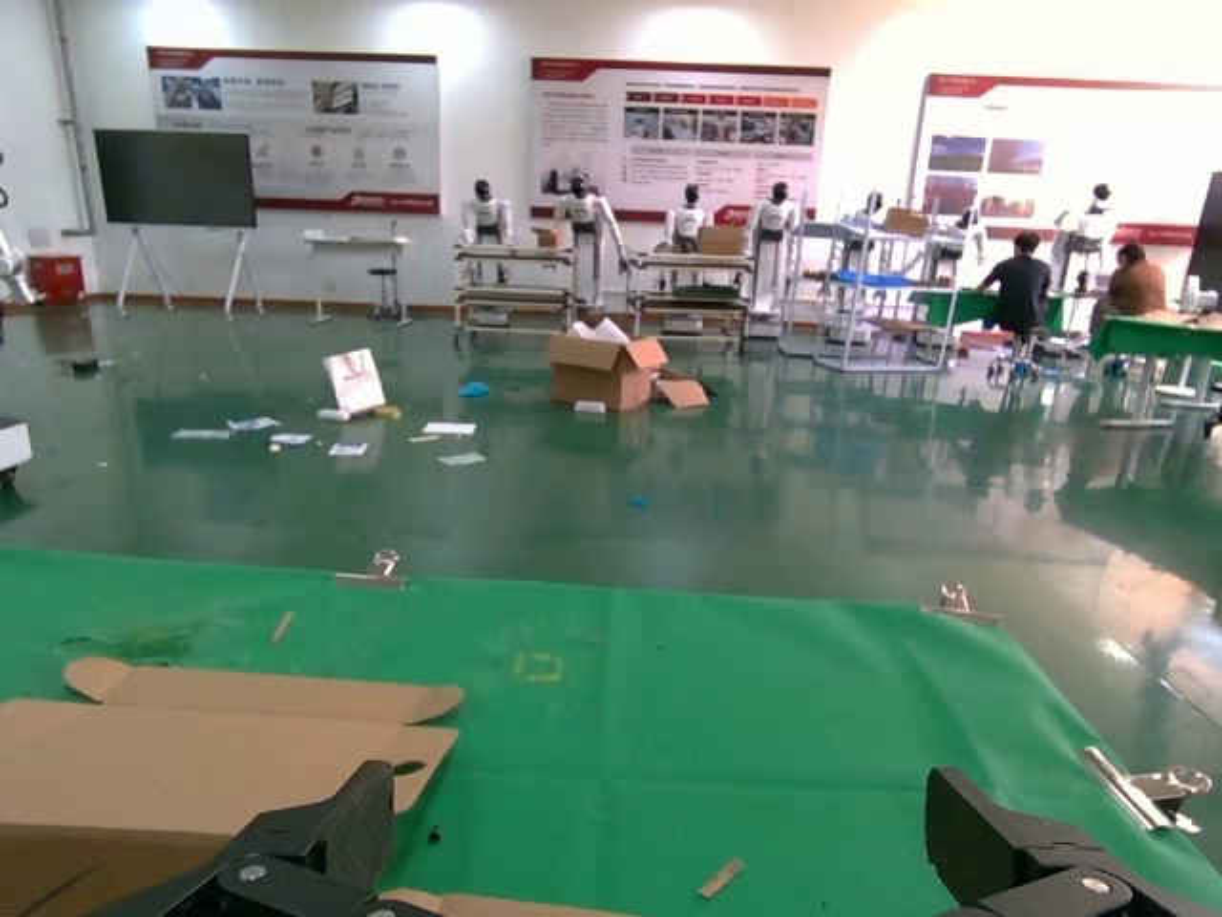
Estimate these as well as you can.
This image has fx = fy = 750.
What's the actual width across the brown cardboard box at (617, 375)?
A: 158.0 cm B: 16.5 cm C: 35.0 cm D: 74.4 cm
C
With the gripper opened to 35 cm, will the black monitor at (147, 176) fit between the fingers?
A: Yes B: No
B
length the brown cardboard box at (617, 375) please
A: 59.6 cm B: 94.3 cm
A
